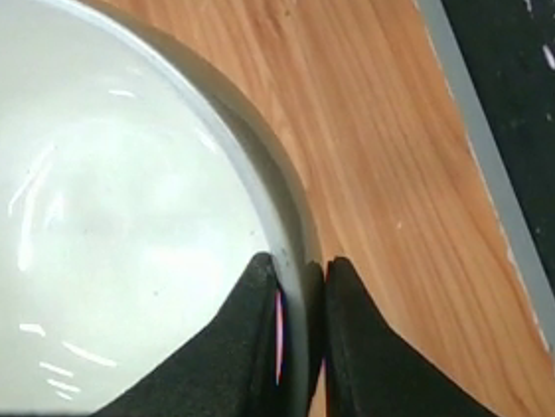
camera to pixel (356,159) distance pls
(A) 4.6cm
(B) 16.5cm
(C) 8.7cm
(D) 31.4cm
(D)
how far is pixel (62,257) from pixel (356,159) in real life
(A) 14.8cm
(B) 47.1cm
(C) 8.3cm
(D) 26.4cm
(A)
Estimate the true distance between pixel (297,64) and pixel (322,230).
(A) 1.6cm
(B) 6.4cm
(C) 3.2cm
(B)
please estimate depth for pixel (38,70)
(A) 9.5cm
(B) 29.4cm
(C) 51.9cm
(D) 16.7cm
(D)
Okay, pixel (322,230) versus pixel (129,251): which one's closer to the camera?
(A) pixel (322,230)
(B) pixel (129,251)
(B)
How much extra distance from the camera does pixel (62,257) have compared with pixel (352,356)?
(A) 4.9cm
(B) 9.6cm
(B)
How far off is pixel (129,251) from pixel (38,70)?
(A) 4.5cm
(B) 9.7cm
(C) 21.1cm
(A)
